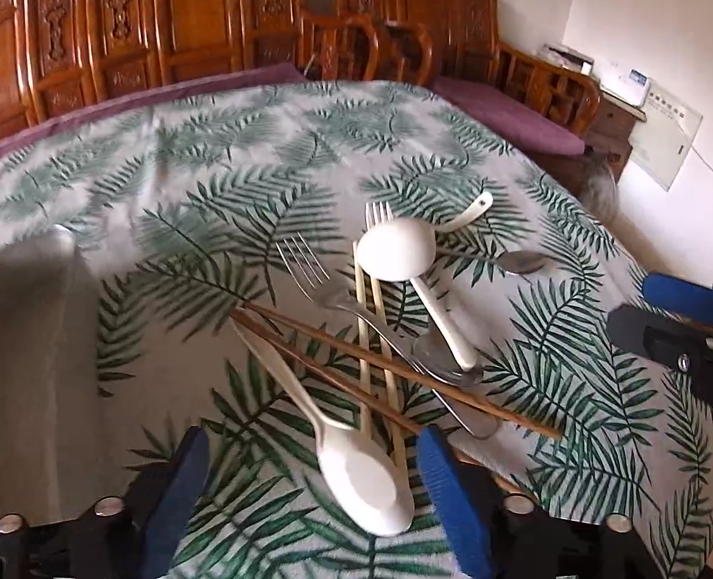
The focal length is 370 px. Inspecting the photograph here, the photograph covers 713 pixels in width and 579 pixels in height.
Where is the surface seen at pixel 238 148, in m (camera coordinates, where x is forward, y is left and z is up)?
(0.383, 0.127, 0.162)

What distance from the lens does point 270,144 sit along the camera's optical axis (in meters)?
0.393

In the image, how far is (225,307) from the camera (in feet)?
0.741

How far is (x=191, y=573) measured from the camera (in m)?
0.118

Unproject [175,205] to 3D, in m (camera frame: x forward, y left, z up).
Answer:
(0.297, 0.157, 0.078)

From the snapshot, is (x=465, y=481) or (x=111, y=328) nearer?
(x=465, y=481)

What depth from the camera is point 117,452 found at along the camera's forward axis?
0.491 ft

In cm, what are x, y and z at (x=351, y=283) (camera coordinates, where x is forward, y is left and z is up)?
(25.6, 0.3, 0.4)

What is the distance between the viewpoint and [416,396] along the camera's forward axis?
20.1 cm

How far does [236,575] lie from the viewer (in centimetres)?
12.2

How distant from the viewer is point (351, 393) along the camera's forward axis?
0.190 m

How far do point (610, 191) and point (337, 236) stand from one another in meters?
1.697

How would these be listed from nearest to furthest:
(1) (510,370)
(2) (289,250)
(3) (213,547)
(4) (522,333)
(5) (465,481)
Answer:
(5) (465,481) < (3) (213,547) < (1) (510,370) < (4) (522,333) < (2) (289,250)

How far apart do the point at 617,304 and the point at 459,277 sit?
17.3 centimetres

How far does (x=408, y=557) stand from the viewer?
13.9 cm

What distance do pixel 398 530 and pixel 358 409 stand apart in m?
0.068

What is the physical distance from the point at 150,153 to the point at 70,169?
111mm

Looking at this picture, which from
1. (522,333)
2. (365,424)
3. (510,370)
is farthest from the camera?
(522,333)

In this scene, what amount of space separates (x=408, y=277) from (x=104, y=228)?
25.7cm

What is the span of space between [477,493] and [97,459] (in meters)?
0.172

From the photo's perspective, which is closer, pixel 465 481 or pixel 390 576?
pixel 465 481

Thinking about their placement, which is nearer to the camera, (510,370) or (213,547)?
(213,547)

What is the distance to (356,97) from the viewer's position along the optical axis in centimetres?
55.3
